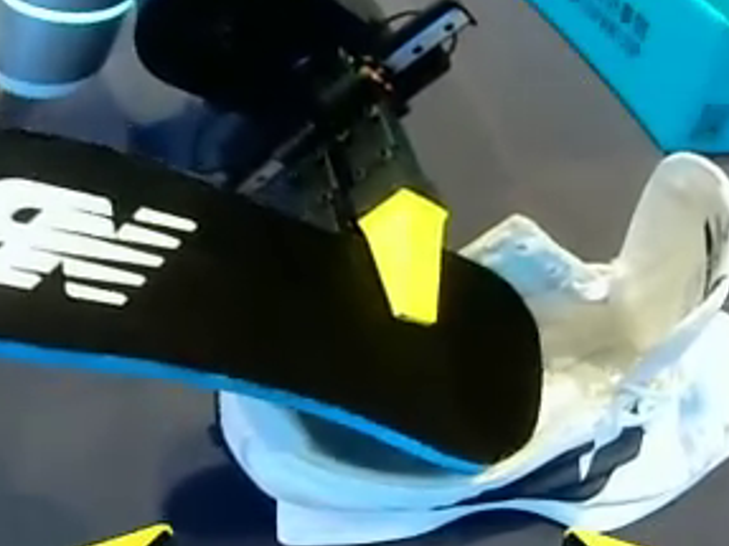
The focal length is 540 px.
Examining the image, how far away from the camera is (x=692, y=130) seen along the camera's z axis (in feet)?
1.280

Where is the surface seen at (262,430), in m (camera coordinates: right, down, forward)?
(-0.034, 0.052, 0.172)

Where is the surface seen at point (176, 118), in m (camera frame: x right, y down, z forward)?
(-0.164, -0.140, 0.440)

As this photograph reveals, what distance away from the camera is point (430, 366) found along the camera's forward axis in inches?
6.27

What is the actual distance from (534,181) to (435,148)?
0.261 feet

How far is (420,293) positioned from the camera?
167mm

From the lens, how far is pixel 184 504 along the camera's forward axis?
0.807 feet

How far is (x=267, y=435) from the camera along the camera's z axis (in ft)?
0.562

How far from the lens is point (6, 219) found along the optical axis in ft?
0.310

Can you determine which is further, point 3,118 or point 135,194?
point 3,118

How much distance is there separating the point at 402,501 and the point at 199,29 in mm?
190

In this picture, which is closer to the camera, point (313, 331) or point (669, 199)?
point (313, 331)

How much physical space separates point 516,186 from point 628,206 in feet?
0.293

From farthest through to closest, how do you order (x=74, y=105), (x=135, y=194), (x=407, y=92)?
(x=74, y=105), (x=407, y=92), (x=135, y=194)

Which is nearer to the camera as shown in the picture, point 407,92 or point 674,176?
point 674,176

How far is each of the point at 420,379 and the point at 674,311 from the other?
107 mm

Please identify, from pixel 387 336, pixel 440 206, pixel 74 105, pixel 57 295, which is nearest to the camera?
pixel 57 295

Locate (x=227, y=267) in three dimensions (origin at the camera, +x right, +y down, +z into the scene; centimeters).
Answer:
(-3.2, -0.2, 12.3)

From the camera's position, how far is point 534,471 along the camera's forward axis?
19.5 centimetres

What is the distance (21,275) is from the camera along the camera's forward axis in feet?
0.296

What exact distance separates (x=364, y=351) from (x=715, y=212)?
0.412 feet

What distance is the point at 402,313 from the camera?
0.529ft

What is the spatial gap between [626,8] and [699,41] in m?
0.101
